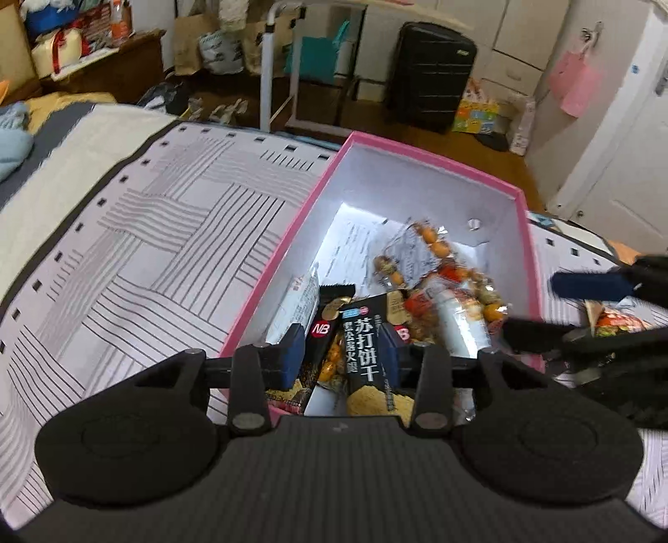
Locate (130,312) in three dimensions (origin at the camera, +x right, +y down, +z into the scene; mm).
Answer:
(-213, 54, 265)

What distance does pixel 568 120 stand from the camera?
3.447ft

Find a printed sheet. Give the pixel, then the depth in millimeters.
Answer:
(355, 247), 365 millimeters

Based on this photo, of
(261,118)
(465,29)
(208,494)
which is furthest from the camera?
(261,118)

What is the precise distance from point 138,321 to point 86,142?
1.496ft

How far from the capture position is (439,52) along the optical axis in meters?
1.107

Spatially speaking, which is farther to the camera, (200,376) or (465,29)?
(465,29)

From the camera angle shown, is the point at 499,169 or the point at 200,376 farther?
the point at 499,169

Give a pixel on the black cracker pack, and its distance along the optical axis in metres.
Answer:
(368, 347), 0.231 metres

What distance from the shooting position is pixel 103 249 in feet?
1.009

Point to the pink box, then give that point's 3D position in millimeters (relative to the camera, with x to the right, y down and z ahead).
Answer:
(434,167), at (106, -100, 323)

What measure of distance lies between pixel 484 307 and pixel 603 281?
0.107 metres

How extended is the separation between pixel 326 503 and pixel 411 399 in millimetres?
176

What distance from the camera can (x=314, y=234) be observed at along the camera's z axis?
0.304 meters

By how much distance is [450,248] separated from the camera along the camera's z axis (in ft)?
0.920

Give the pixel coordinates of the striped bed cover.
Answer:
[167, 251]

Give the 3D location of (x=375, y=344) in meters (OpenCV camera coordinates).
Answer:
(0.028, 0.065, 0.230)

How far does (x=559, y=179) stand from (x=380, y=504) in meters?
1.544

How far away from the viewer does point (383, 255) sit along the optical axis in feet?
1.062

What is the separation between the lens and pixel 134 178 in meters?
0.392

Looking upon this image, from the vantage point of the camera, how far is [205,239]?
13.07 inches
